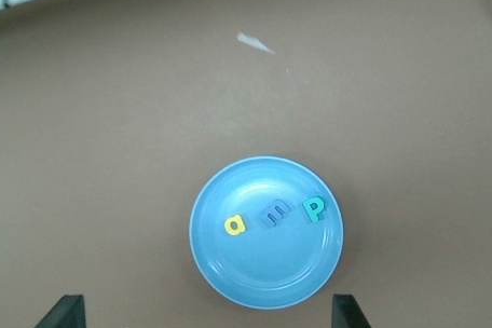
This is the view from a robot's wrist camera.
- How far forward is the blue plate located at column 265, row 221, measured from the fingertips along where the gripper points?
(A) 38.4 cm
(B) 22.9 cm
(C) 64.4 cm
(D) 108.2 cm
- (A) 38.4 cm
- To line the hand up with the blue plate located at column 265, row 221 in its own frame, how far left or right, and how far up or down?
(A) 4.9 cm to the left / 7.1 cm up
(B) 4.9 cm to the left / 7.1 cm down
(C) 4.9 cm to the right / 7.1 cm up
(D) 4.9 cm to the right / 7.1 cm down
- (D) 4.9 cm to the right / 7.1 cm down
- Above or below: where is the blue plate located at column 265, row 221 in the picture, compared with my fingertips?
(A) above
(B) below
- (A) above
